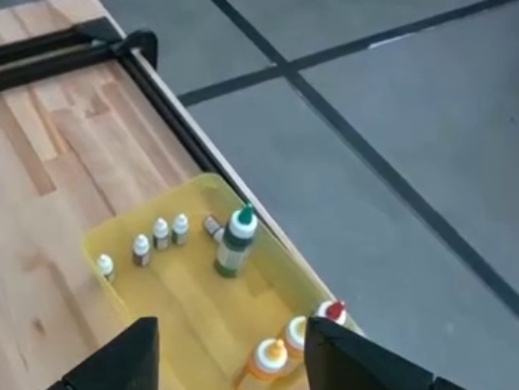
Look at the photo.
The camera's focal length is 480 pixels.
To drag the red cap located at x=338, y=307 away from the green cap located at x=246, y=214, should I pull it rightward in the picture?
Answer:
Yes
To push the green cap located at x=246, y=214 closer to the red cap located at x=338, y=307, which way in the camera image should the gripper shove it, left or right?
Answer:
Right
